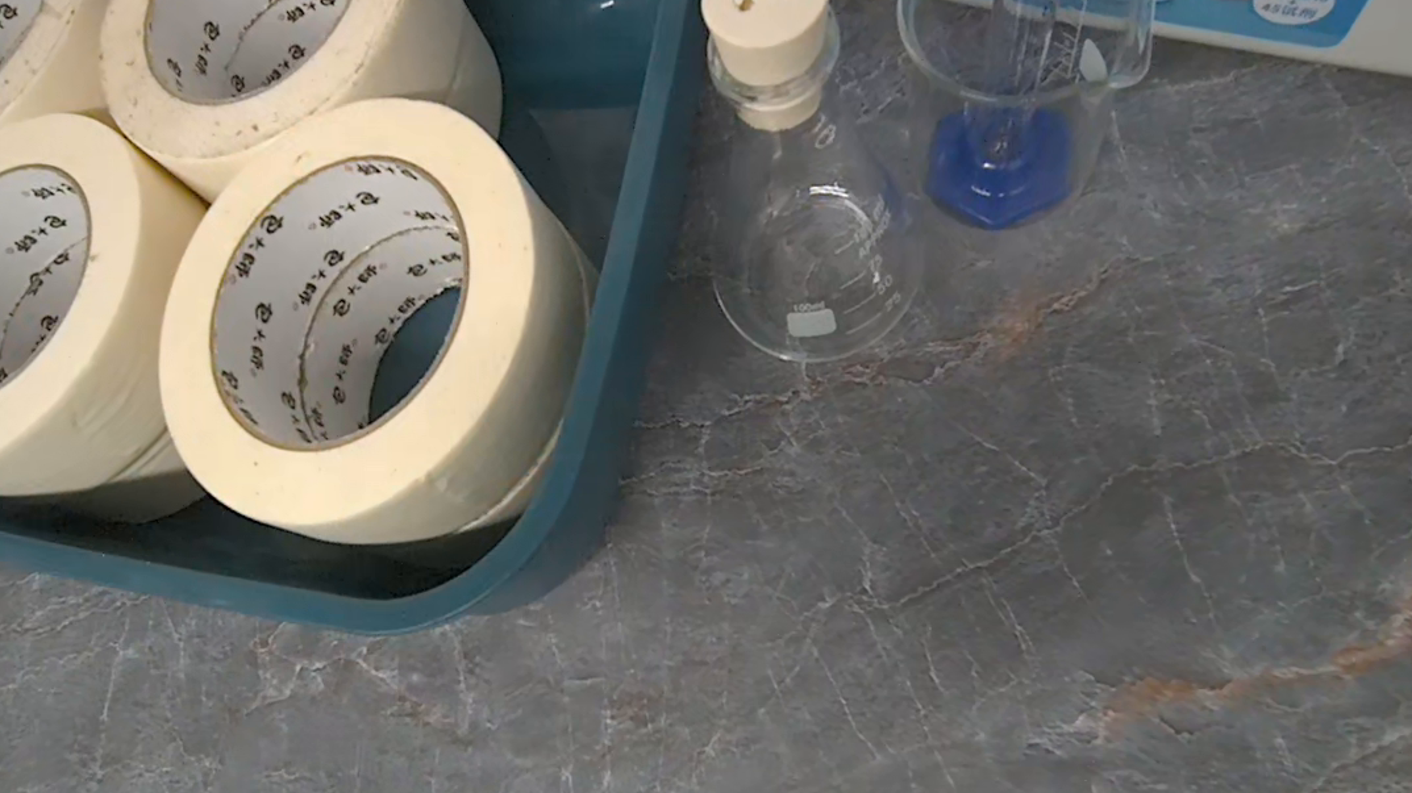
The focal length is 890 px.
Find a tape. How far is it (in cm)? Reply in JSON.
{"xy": [348, 334], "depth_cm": 29.0}
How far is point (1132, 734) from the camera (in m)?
0.223
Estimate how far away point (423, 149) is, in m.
0.246
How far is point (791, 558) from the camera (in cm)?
26.1
